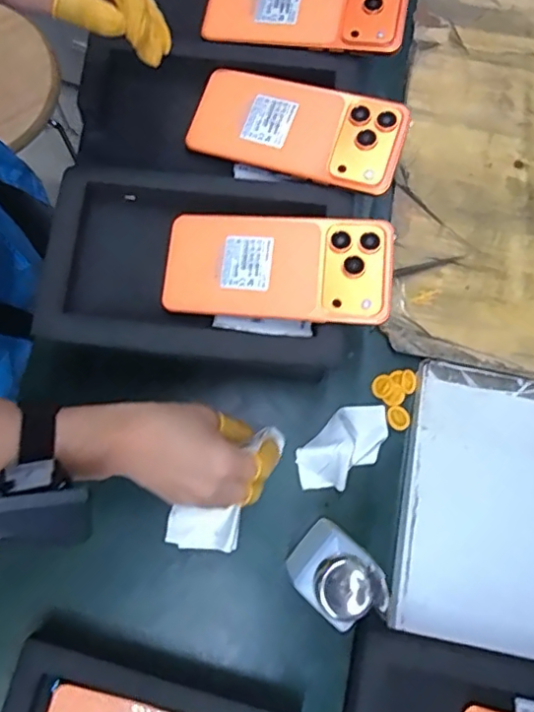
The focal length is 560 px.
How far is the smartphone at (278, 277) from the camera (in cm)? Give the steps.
Opposite edges: (166, 261), (392, 274)
Real size across the view: about 16.4 cm
Size in the image = sqrt((392 - 166)^2 + (274 - 261)^2) = 226 px
Distance from the camera = focal length * real size / size in the image = 560 * 16.4 / 226 = 40.6 cm
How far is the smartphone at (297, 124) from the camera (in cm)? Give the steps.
Opposite edges: (195, 109), (400, 153)
Real size across the view: about 16.2 cm
Size in the image = sqrt((400 - 195)^2 + (153 - 109)^2) = 210 px
Distance from the camera = focal length * real size / size in the image = 560 * 16.2 / 210 = 43.2 cm
